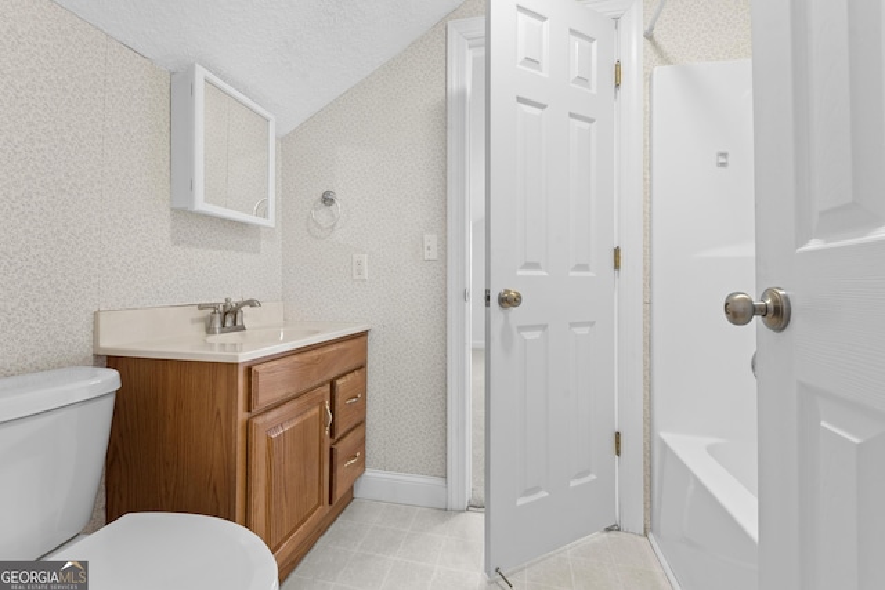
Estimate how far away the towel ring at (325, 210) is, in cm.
192.4
